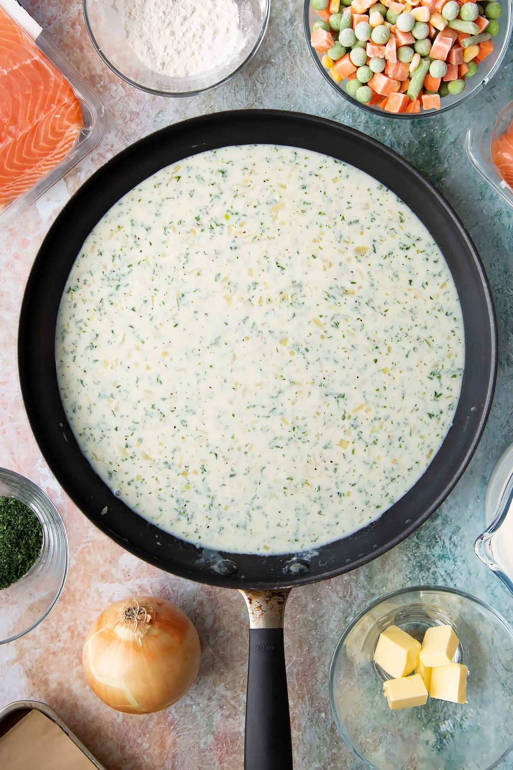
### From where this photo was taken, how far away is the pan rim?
I'd say 48.6 centimeters.

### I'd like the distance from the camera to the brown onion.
It's roughly 47.8 centimeters from the lens.

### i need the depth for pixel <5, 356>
Roughly 52.1 centimeters.

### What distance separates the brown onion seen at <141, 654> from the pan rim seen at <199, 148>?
~32.4 centimeters

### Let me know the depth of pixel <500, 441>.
It's about 50.8 centimeters away.

